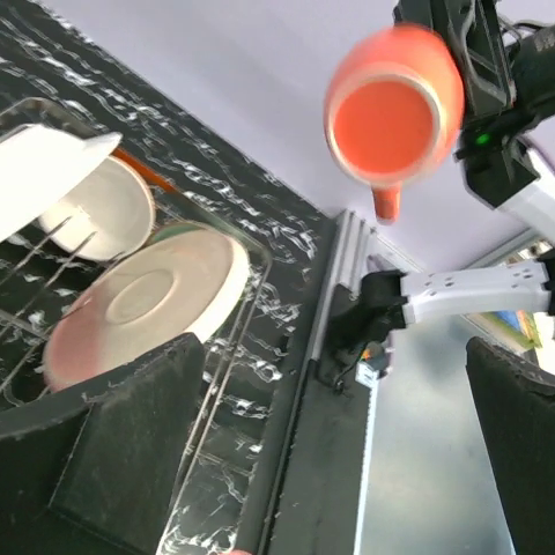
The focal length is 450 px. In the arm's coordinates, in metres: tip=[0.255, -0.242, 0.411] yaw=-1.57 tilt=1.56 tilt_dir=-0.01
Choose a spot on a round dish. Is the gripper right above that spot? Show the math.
Round dish: pixel (179, 286)
Going straight down, the gripper lands at: (60, 530)
Error right in the picture ~ 0.001 m
Error up in the picture ~ 0.174 m
Picture right, in the arm's axes = (cos(yaw), sin(yaw)) = (cos(-1.57), sin(-1.57)) = (0.001, -1.000)
Picture up, in the arm's axes = (-sin(yaw), cos(yaw)) = (1.000, 0.001)
Move = error right * picture right + error up * picture up = 0.001 * (0.001, -1.000) + 0.174 * (1.000, 0.001) = (0.174, -0.001) m
New position = tip + move = (0.255, -0.242) + (0.174, -0.001) = (0.429, -0.243) m
Distance to move = sqrt(0.174**2 + (-0.001)**2) = 0.174 m
Lined up (within 0.02 m)? 0.174 >= 0.02, so no
